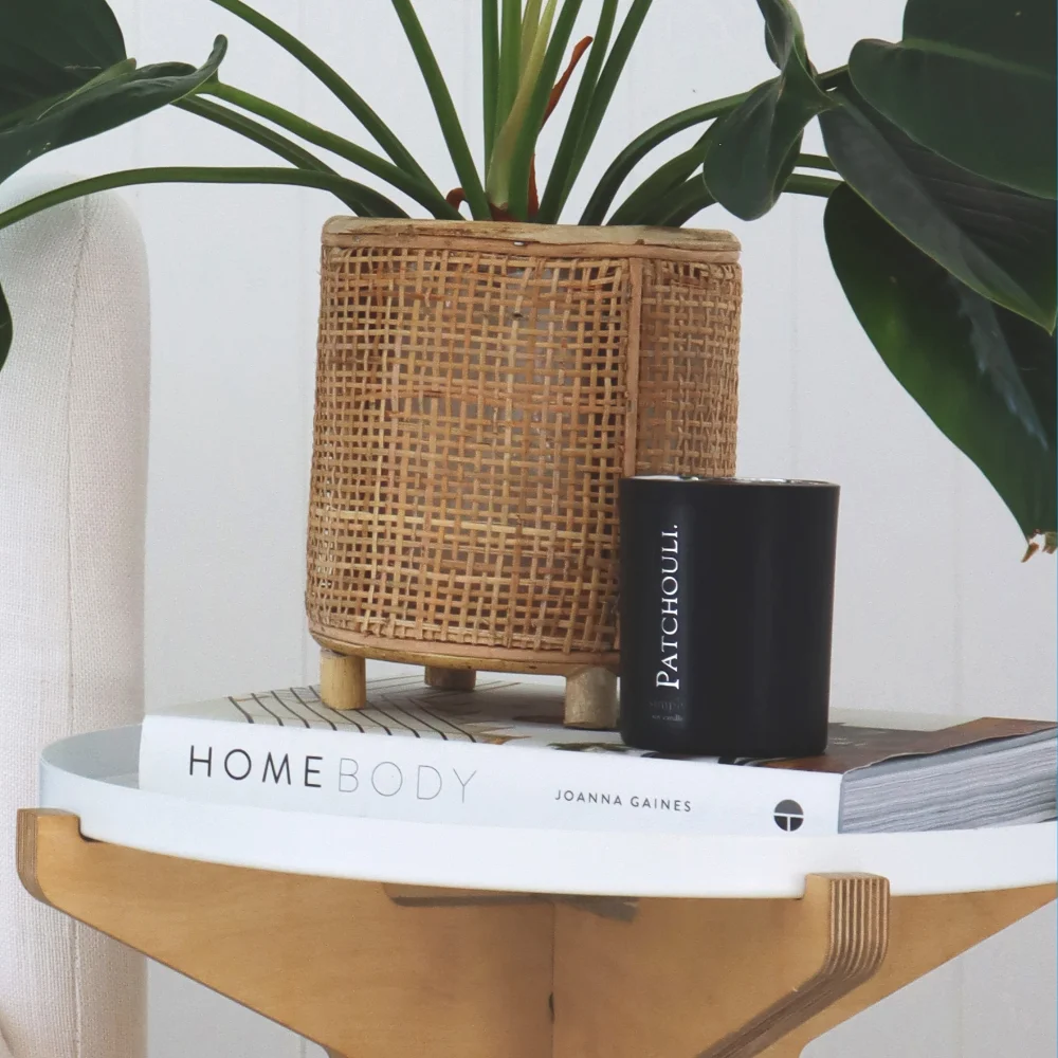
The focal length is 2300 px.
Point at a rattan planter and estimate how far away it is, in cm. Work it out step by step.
Position in the image: (505, 438)
Opposite edges: (352, 705), (615, 231)
Span in pixels = √((615 − 352)² + (705 − 231)²) = 542 px
True span ≈ 23.0 cm
Distance from the camera = focal length × true span / span in pixels = 2300 × 23.0 / 542 = 97.6 cm
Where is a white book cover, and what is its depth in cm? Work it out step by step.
Position in the image: (462, 766)
Opposite edges: (145, 734), (838, 798)
Span in pixels = √((838 − 145)² + (798 − 734)²) = 696 px
True span ≈ 27.6 cm
Distance from the camera = focal length × true span / span in pixels = 2300 × 27.6 / 696 = 91.2 cm
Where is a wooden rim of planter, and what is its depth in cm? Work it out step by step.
Position in the image: (532, 239)
Opposite edges: (323, 233), (739, 249)
Span in pixels = √((739 − 323)² + (249 − 233)²) = 416 px
True span ≈ 17.6 cm
Distance from the camera = focal length × true span / span in pixels = 2300 × 17.6 / 416 = 97.3 cm
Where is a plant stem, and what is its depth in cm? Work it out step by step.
Position in the image: (334, 145)
Opposite edges: (210, 81), (457, 213)
Span in pixels = √((457 − 210)² + (213 − 81)²) = 280 px
True span ≈ 12.5 cm
Distance from the camera = focal length × true span / span in pixels = 2300 × 12.5 / 280 = 102.7 cm
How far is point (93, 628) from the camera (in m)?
1.17
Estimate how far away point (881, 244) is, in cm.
93.0
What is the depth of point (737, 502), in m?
0.89
